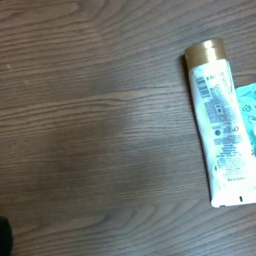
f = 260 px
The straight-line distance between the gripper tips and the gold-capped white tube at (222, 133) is 9.5 inches.
